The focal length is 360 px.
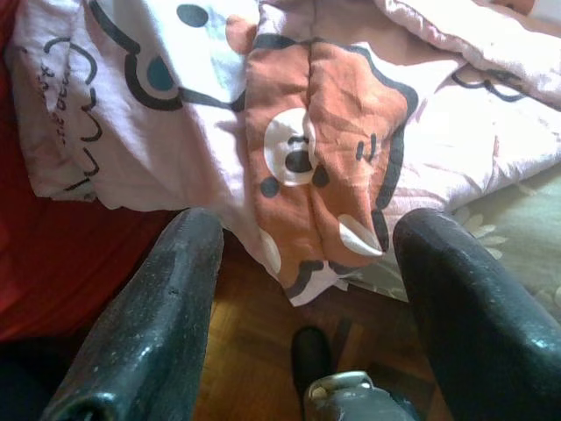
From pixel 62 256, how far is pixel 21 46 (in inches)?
11.65

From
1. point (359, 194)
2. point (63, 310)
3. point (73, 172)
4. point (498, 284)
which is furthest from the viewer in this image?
point (63, 310)

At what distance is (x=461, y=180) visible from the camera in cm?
23.6

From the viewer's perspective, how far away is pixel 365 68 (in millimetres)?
245

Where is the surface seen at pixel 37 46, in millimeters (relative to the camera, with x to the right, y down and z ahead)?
(-210, -142, 306)

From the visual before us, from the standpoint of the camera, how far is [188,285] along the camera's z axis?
67mm

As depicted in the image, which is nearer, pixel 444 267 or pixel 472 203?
pixel 444 267

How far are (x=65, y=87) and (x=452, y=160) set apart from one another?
0.314m

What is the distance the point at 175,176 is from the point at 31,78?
0.543 feet

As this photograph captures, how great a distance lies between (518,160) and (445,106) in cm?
6.2

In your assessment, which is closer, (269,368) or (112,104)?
(112,104)

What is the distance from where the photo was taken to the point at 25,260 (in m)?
0.450

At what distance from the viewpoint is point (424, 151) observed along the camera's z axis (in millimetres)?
237

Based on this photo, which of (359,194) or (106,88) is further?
(106,88)

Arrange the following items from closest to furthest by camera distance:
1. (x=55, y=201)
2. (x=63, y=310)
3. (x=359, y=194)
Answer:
1. (x=359, y=194)
2. (x=55, y=201)
3. (x=63, y=310)

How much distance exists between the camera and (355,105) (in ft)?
0.776

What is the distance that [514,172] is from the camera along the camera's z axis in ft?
0.790

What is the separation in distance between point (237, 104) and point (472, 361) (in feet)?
0.780

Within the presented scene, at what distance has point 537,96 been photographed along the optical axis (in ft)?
0.801

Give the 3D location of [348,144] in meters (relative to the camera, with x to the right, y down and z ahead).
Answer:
(0.046, -0.044, 0.233)

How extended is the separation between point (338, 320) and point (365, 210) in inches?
18.42

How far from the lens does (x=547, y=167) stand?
0.247 m

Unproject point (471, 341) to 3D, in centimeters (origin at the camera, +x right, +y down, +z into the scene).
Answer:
(3.6, 2.4, 6.5)
